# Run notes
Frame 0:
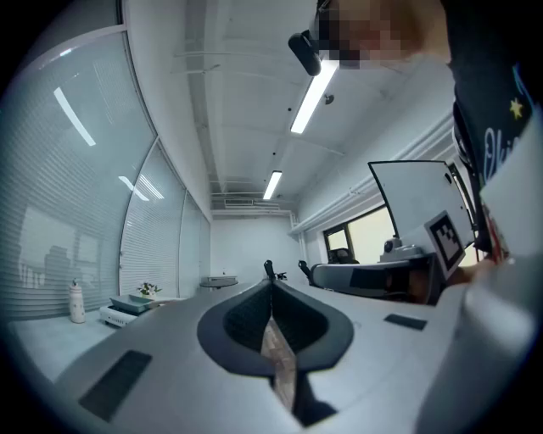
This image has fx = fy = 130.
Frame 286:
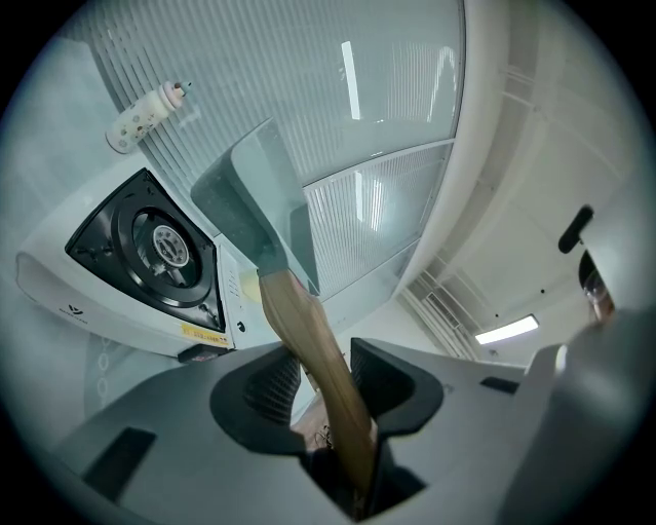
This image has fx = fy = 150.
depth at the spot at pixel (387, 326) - 3.26 metres.
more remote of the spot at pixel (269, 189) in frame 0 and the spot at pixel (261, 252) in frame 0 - The spot at pixel (261, 252) in frame 0.
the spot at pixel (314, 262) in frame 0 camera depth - 3.93 metres.
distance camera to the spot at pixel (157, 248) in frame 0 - 1.13 metres.
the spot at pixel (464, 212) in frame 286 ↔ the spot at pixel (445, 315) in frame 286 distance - 2.08 metres.
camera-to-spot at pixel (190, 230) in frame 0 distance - 2.22 metres.
